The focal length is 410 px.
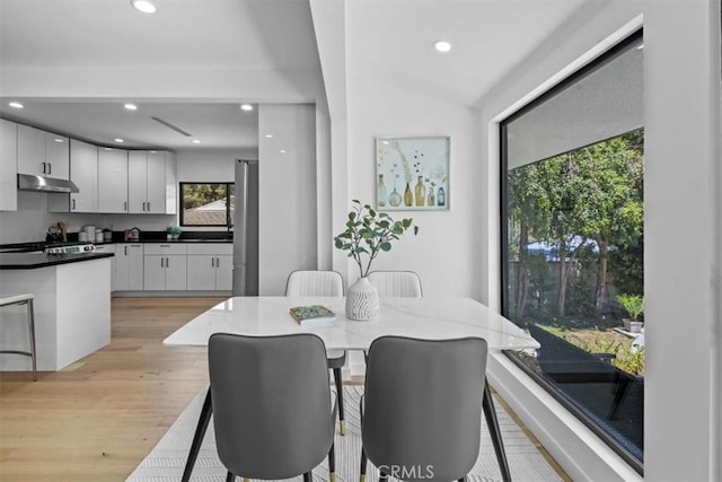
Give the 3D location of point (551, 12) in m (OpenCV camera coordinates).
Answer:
(0.93, -1.12, 2.03)

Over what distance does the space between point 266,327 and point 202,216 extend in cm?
577

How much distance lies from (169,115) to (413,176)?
122 inches

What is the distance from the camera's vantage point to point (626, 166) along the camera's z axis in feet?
5.74

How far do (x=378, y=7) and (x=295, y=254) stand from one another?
2050 mm

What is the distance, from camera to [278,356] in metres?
1.40

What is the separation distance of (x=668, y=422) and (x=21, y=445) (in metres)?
3.04

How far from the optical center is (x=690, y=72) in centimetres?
111

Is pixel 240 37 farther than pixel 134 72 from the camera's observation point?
No

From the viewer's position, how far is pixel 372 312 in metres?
2.06

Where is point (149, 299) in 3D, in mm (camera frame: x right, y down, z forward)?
(-3299, 915, 6457)

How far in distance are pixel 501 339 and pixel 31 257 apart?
3.90 metres

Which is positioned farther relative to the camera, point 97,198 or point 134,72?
point 97,198

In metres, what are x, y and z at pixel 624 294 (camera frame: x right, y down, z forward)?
(1.13, 0.23, 1.77)

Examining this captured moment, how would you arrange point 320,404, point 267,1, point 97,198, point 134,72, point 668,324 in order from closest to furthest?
point 668,324 < point 320,404 < point 267,1 < point 134,72 < point 97,198

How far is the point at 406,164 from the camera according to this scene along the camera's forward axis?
3455 millimetres

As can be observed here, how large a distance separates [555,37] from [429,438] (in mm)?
2067

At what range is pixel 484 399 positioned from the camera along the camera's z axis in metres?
1.72

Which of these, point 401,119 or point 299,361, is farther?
point 401,119

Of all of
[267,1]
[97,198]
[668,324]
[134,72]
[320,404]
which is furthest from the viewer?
[97,198]

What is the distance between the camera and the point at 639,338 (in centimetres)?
172

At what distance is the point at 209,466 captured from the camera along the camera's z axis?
2.08 m

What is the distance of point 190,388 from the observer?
3070 mm
